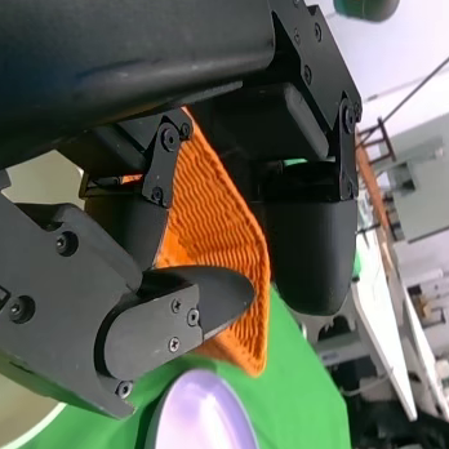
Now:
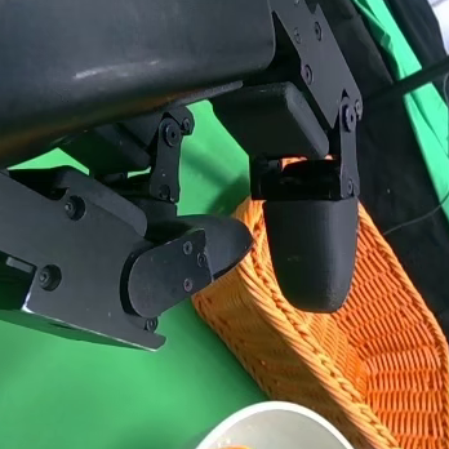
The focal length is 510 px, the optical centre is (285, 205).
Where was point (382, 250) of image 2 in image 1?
[209, 159]
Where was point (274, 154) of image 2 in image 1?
on the gripper
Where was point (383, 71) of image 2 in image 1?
out of view
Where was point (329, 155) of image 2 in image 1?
on the gripper
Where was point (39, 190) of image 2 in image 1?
on the gripper
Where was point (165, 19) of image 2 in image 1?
on the gripper
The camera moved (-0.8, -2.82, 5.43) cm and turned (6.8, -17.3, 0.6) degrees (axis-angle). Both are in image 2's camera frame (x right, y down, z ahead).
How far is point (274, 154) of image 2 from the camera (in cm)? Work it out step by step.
In image 1: it moves with the camera, so can't triangulate
Estimated depth ≈ 13.2 cm
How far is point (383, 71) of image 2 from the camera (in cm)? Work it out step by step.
In image 1: out of view, so can't triangulate
Estimated depth ≈ 77.9 cm
